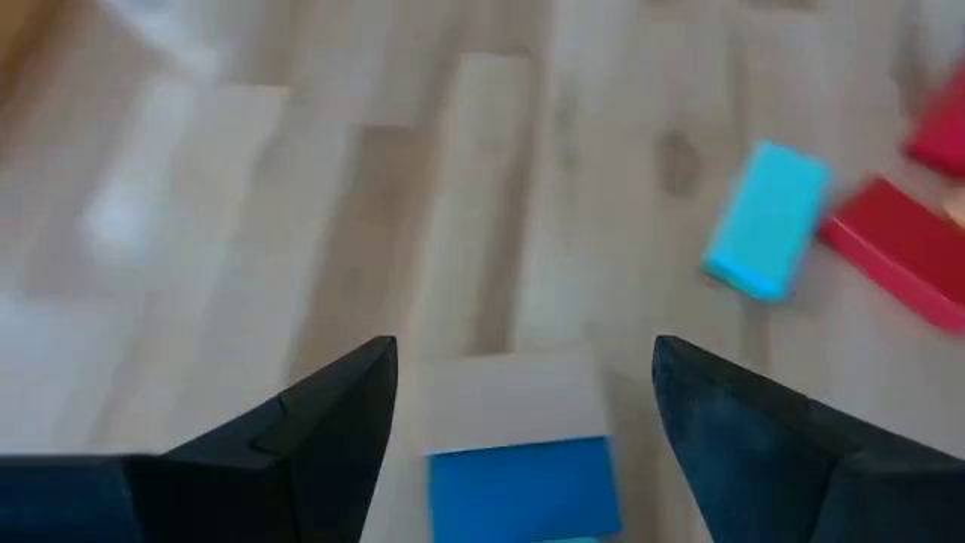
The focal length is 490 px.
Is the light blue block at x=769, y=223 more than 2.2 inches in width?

no

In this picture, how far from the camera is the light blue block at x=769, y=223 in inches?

7 inches

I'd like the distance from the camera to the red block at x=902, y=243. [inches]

7 inches

